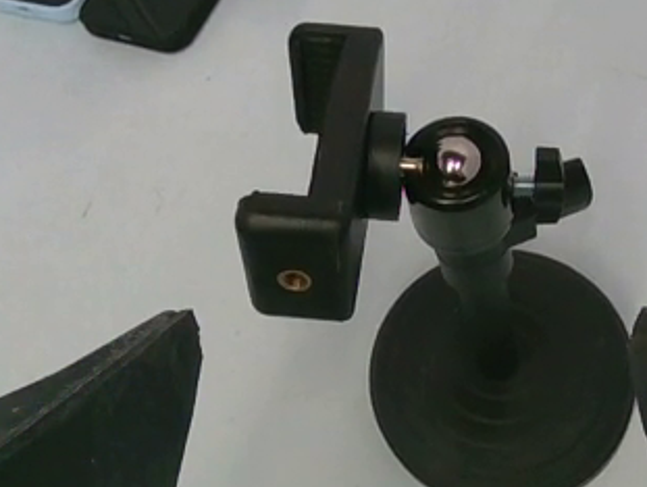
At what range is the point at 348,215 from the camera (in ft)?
0.56

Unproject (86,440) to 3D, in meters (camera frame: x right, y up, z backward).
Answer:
(-0.029, -0.024, -0.105)

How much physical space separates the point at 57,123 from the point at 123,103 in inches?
1.55

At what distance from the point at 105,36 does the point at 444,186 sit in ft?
1.17

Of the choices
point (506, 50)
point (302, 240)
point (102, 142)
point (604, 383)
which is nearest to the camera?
point (302, 240)

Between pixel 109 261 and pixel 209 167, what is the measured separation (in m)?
0.07

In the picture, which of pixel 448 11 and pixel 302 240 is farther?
pixel 448 11

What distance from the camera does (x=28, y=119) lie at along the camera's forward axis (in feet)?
1.58

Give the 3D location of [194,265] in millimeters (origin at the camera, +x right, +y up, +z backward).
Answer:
(-62, -11, -412)

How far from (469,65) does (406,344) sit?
0.16 meters

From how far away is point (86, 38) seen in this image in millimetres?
501

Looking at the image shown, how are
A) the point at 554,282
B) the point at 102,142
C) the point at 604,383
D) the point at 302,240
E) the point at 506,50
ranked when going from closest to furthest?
1. the point at 302,240
2. the point at 604,383
3. the point at 554,282
4. the point at 506,50
5. the point at 102,142

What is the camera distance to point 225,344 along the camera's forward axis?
0.39 m

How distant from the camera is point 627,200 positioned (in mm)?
369

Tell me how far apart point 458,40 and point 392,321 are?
0.543ft

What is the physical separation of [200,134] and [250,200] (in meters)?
0.28

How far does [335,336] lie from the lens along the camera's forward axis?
14.83 inches

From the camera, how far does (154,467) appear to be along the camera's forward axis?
0.428 feet

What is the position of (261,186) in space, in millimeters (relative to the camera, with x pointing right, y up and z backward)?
(-31, 29, -424)

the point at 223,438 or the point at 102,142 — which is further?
the point at 102,142

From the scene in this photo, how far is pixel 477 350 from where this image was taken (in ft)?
1.03

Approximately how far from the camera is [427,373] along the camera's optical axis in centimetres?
34.8

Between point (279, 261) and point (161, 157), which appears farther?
point (161, 157)
